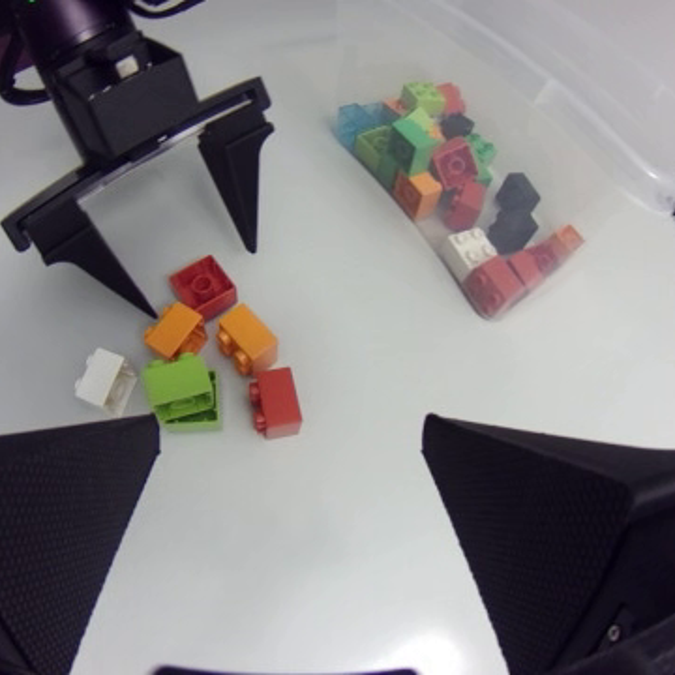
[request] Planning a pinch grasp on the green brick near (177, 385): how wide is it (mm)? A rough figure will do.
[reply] Around 31 millimetres
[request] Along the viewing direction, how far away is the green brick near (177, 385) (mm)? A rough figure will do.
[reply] Around 196 millimetres
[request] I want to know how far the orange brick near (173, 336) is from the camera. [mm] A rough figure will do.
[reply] Around 233 millimetres
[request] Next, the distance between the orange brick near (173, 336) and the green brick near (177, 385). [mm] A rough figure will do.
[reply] Around 44 millimetres
